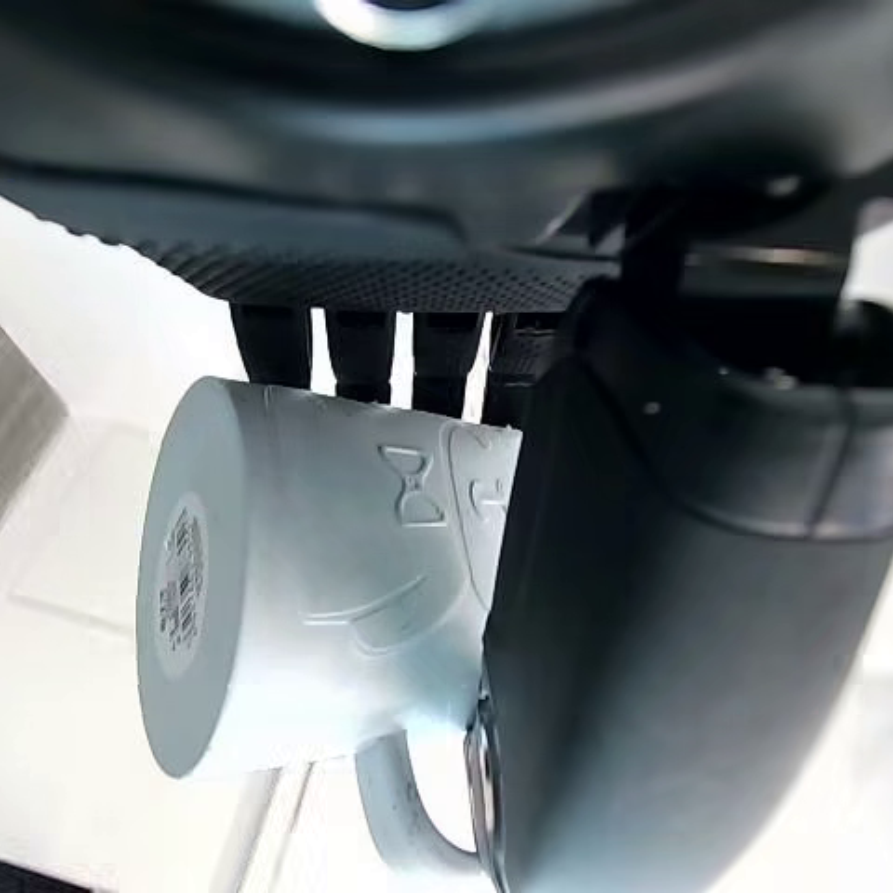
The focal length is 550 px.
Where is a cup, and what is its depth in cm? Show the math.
Position in the image: (322, 531)
Opposite edges: (284, 763), (346, 402)
Size in pixels = √((346 − 284)² + (763 − 402)²) = 366 px
Physical size ≈ 6.4 cm
Depth = focal length × physical size ÷ size in pixels = 550 × 6.4 ÷ 366 = 9.6 cm
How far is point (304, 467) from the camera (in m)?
0.093
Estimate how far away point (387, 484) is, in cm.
9.9
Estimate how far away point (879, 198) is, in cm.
4.6
